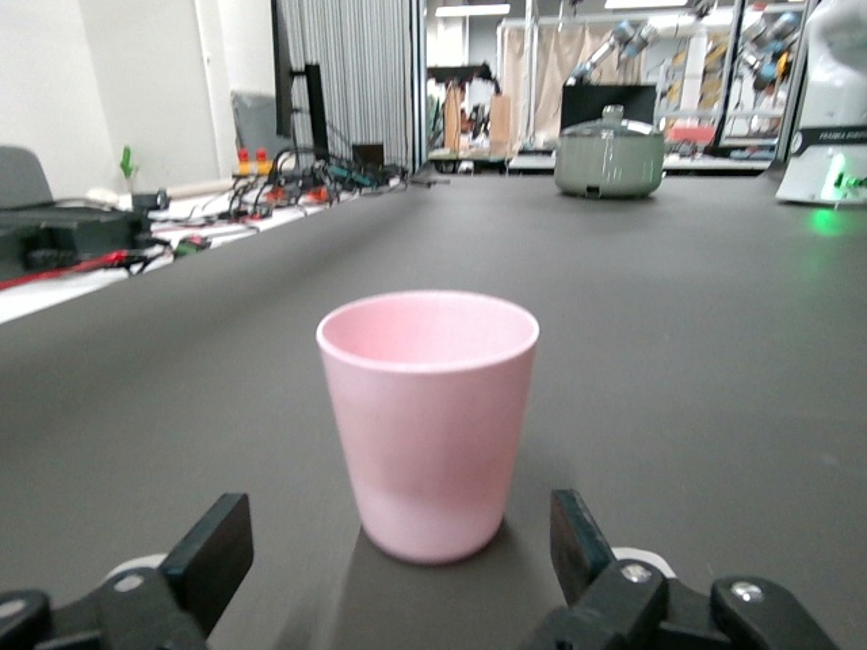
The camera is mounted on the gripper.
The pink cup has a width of 64 mm.
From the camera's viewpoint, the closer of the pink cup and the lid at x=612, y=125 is the pink cup.
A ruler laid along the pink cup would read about 102 mm.
